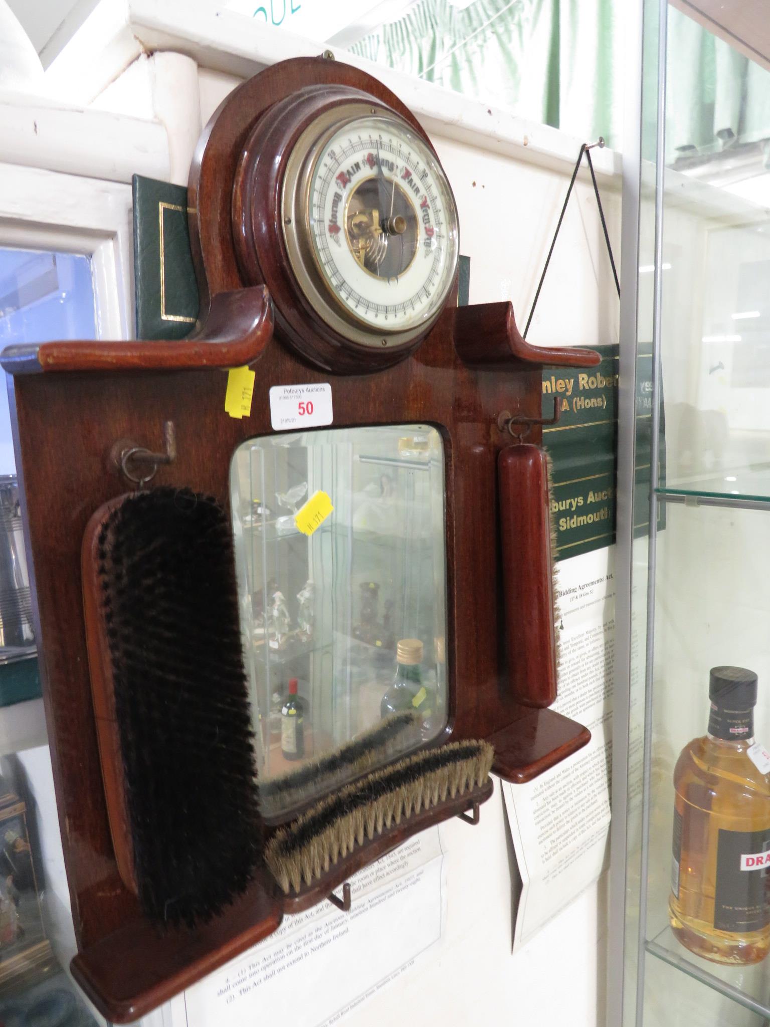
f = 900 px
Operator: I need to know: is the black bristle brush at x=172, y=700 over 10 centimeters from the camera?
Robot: yes
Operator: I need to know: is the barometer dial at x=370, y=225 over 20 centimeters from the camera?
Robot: yes
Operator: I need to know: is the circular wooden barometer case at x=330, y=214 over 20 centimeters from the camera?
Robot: yes
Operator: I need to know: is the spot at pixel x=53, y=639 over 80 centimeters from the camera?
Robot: no
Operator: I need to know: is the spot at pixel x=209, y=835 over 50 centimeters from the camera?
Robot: no
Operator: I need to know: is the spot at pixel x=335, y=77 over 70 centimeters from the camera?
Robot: no
